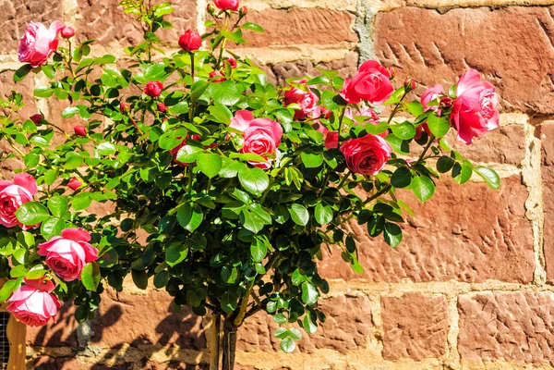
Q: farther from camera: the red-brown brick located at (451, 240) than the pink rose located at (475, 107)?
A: Yep.
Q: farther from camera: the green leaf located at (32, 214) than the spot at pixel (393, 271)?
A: Nope.
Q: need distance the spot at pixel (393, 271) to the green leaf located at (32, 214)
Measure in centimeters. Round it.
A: About 69 cm.
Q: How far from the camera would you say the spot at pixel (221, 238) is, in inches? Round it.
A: It's roughly 54 in from the lens.
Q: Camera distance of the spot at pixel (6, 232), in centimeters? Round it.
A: 147 cm or so.
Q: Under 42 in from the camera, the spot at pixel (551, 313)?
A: Nope.
